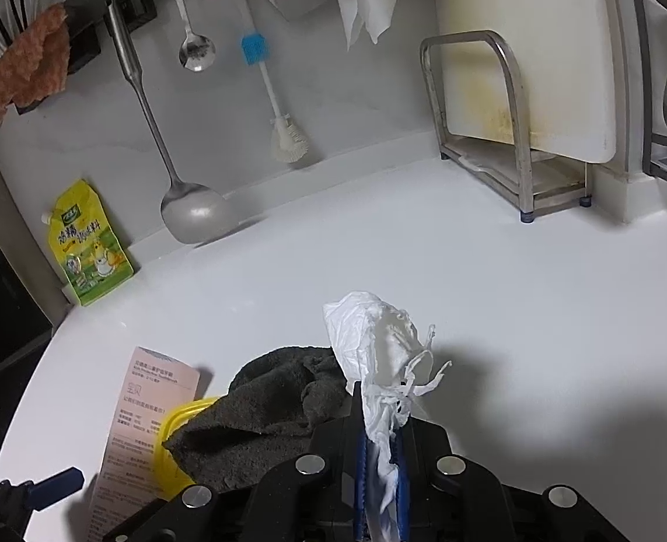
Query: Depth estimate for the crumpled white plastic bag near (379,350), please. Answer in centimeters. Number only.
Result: 11.5
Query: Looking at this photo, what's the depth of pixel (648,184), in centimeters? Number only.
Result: 21.8
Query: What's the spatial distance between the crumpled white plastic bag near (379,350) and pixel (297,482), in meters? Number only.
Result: 0.057
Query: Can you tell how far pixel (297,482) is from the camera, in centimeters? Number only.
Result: 6.7
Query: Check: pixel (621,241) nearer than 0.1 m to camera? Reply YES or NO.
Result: NO
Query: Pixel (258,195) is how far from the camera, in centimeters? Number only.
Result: 48.5
